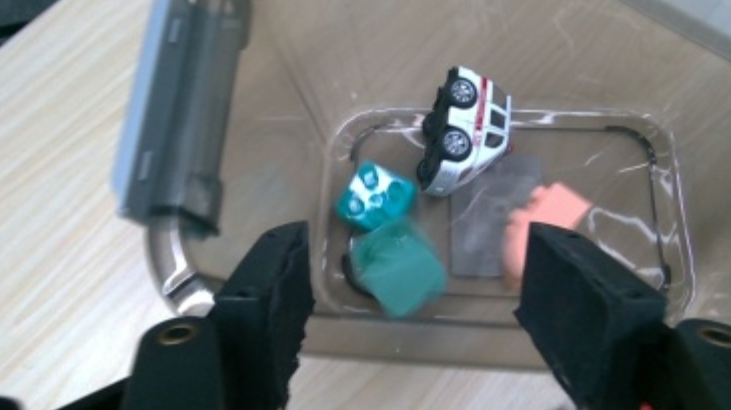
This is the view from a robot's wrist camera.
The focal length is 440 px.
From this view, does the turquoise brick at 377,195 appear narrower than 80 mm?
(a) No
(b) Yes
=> (b)
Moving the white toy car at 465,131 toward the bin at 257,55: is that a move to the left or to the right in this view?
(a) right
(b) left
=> (b)
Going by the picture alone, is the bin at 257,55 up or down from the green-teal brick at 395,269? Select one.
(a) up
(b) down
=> (a)
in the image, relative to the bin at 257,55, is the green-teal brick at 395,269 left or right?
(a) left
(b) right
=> (b)
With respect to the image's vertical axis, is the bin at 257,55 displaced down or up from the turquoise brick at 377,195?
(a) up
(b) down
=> (a)
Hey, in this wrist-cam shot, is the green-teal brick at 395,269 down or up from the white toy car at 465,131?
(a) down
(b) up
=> (a)
